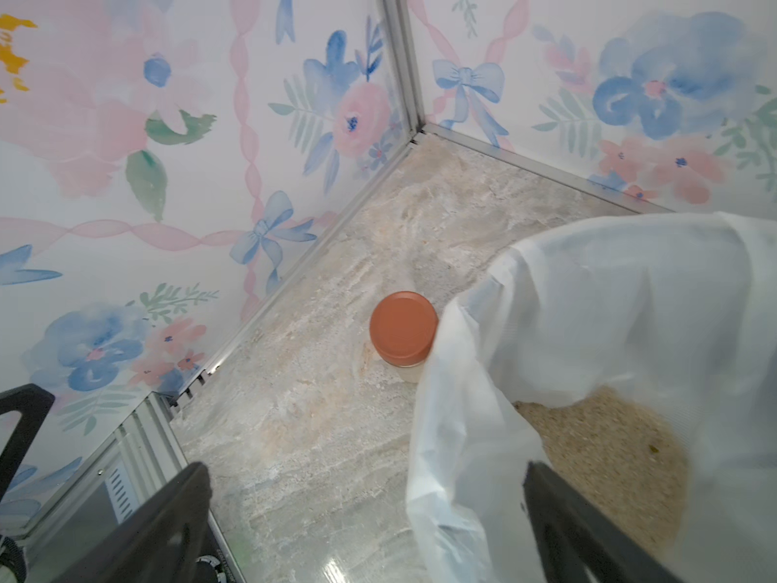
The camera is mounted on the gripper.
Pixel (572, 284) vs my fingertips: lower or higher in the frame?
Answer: higher
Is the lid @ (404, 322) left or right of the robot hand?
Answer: right
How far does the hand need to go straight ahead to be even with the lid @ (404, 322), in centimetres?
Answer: 27
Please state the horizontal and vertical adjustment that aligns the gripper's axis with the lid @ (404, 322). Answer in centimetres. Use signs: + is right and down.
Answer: (3, 11)
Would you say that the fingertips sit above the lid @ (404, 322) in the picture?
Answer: no
